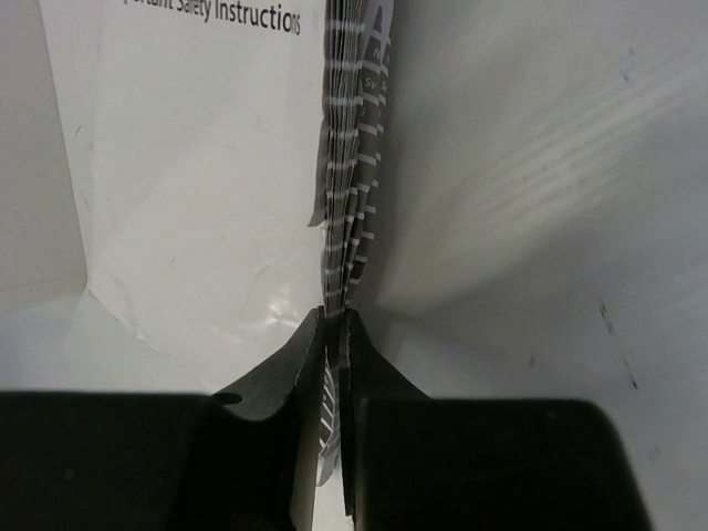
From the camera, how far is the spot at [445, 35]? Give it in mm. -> 121 mm.
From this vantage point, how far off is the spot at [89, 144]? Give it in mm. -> 236 mm.
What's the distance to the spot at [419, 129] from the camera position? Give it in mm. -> 132 mm.
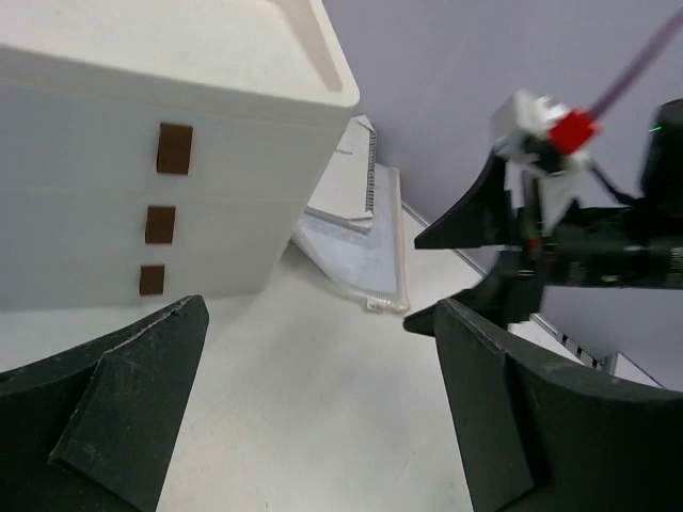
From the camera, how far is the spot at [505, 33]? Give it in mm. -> 577 mm.
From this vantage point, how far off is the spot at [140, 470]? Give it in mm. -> 102 mm.
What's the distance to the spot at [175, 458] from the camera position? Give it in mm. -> 345 mm.
